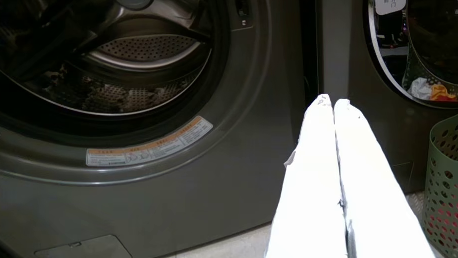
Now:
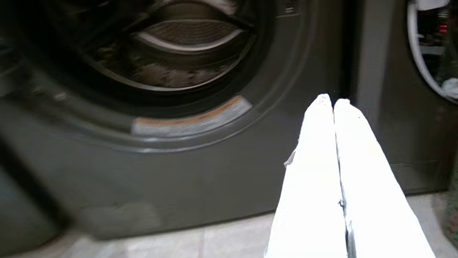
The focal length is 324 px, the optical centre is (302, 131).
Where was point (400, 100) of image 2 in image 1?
[368, 106]
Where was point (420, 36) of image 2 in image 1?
[381, 38]
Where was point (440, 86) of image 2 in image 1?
[407, 87]
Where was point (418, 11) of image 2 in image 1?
[377, 15]
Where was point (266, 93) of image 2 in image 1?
[229, 109]
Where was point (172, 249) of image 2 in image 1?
out of view
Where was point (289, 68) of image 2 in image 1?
[250, 82]
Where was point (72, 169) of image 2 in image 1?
[18, 211]
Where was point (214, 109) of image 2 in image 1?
[174, 131]
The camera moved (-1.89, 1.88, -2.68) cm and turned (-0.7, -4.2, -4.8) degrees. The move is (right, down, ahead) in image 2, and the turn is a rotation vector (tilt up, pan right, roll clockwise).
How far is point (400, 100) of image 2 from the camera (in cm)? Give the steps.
Match in image 1: (368, 106)
Lens distortion: small
Without the rotation = (368, 106) rotated by (0.7, 4.2, 4.8) degrees = (395, 108)
Shift in y = 108 - 100 = 8 px, too small to triangulate
Depth by eye ~ 68.7 cm
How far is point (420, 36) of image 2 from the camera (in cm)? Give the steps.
Match in image 1: (381, 38)
Lens distortion: small
Without the rotation = (381, 38) rotated by (0.7, 4.2, 4.8) degrees = (415, 40)
Shift in x = 415 - 420 = -5 px, too small to triangulate
Depth by eye ~ 58.6 cm
